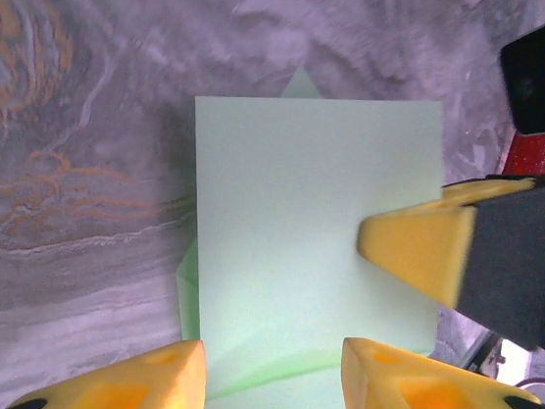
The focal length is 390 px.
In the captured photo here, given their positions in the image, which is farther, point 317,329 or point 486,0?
point 486,0

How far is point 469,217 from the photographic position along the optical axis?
0.407 ft

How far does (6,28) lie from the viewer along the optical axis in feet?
0.28

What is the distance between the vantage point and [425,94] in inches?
9.19

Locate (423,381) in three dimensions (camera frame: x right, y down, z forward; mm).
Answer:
(28, 32, 70)

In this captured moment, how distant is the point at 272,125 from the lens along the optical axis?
124 millimetres

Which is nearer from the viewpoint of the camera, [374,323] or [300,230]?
[300,230]

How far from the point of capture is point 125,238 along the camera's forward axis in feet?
0.37

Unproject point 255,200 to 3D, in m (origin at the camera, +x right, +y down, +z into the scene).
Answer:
(-0.006, -0.001, 0.126)

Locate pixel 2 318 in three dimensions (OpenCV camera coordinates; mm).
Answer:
(-67, 28, 93)

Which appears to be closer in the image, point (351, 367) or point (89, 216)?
point (351, 367)

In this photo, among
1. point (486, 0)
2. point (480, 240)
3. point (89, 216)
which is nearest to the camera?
point (89, 216)

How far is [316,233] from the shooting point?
0.14 m

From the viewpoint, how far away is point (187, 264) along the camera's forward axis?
0.426 feet

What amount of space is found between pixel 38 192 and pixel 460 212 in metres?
0.12

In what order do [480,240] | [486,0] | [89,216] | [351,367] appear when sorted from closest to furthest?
[351,367]
[89,216]
[480,240]
[486,0]

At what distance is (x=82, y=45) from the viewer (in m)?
0.10

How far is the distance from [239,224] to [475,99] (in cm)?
24.7

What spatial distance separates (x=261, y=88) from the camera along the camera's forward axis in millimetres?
141

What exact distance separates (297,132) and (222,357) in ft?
0.27

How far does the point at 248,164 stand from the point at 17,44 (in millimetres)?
67

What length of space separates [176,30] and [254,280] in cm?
8.3

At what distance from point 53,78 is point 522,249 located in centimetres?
14.8
